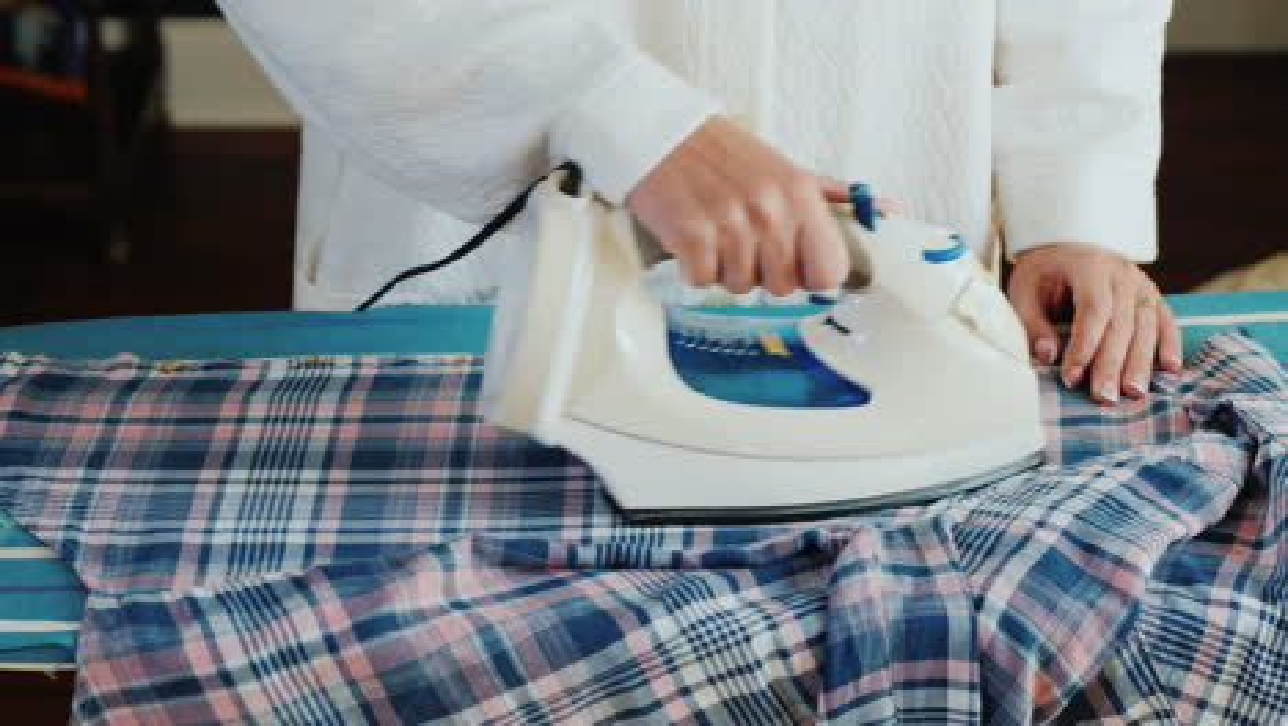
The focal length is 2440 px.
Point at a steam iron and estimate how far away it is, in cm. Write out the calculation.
Pixel: (766, 378)
Edges: (491, 350), (1036, 400)
Apparent size = sqrt((1036 - 491)^2 + (400 - 350)^2) = 547 px
Physical size: about 27.0 cm
Depth = focal length * physical size / apparent size = 2440 * 27.0 / 547 = 120.4 cm
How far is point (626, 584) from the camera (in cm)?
112.8
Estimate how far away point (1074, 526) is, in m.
1.150
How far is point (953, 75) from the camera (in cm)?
137.5
